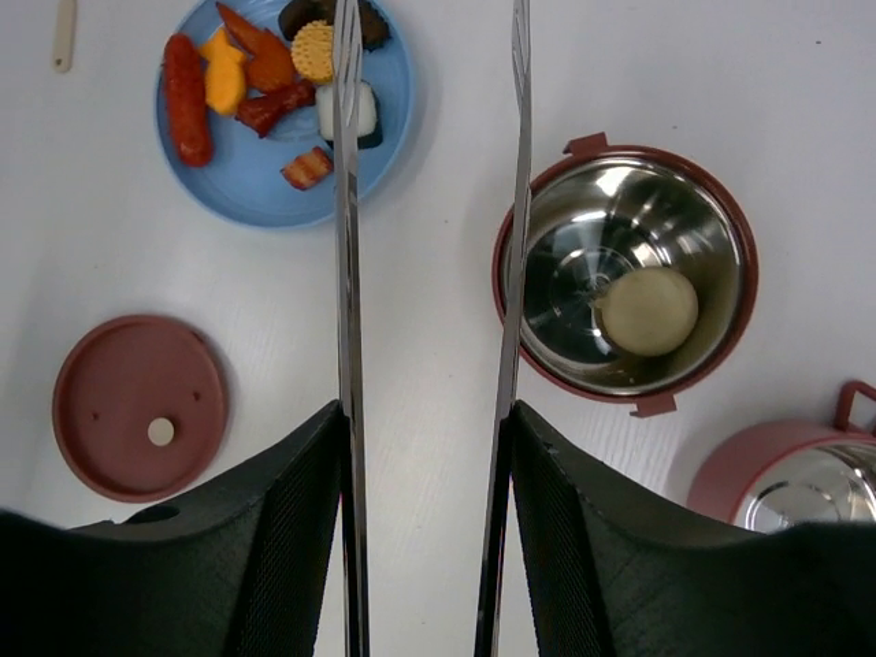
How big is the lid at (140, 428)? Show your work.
True size: about 14.2 cm
Edge pixels: (140, 315), (140, 501)
Size in the image = 501 - 315 = 186 px
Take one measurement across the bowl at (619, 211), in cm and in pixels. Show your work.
True size: about 14.2 cm
Edge pixels: (600, 400), (668, 152)
Size in the image = sqrt((668 - 600)^2 + (400 - 152)^2) = 257 px
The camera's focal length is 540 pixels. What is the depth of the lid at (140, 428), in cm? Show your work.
Distance = focal length * true size / size in the image = 540 * 14.2 / 186 = 41.2 cm
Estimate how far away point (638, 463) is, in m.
0.38
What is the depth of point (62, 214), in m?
0.43
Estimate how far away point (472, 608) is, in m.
0.39
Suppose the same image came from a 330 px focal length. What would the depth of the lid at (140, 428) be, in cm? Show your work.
Distance = focal length * true size / size in the image = 330 * 14.2 / 186 = 25.2 cm
